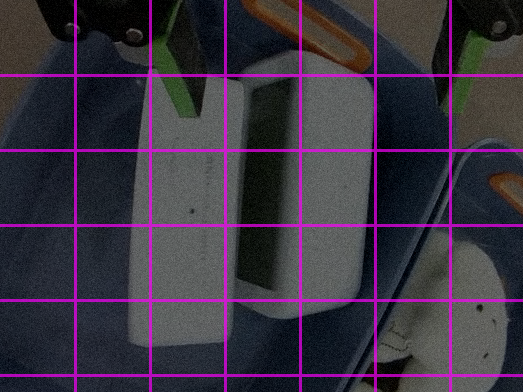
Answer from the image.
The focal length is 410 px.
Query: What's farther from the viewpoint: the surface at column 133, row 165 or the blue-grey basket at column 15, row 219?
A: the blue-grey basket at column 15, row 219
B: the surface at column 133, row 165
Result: B
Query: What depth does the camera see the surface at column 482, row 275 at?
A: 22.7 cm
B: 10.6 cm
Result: A
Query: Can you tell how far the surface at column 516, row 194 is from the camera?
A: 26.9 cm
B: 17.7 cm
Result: A
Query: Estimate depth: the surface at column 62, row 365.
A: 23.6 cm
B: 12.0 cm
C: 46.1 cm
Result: A
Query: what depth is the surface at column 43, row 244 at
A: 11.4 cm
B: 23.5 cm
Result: B
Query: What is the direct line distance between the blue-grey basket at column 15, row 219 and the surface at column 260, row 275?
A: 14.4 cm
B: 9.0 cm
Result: A
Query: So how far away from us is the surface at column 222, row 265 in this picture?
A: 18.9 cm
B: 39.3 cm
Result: A
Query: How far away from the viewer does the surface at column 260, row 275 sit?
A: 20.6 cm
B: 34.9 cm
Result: A
